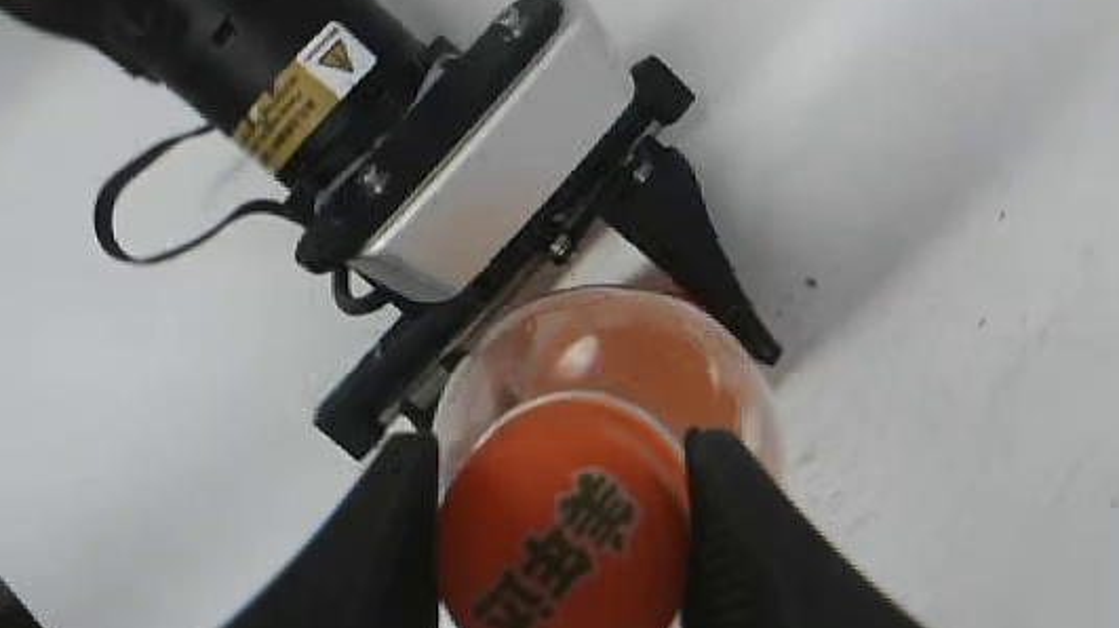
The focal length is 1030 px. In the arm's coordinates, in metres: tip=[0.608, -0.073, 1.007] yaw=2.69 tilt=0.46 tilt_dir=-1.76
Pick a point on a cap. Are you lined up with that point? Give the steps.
Cap: pixel (565, 540)
Going straight down, the gripper lands at: (565, 516)
Error right in the picture ≈ 0.000 m
Error up in the picture ≈ -0.001 m
Picture right, in the arm's axes = (cos(yaw), sin(yaw)) = (cos(2.69), sin(2.69)) = (-0.900, 0.436)
Picture up, in the arm's axes = (-sin(yaw), cos(yaw)) = (-0.436, -0.900)
Move = error right · picture right + error up · picture up = 0.000 · (-0.900, 0.436) + (-0.001) · (-0.436, -0.900) = (0.000, 0.001) m
Target = tip + move = (0.608, -0.073) + (0.000, 0.001) = (0.608, -0.072) m
Distance to move = √(0.000² + 0.001²) = 0.001 m
Lined up (within 0.02 m)? 0.001 < 0.02, so yes
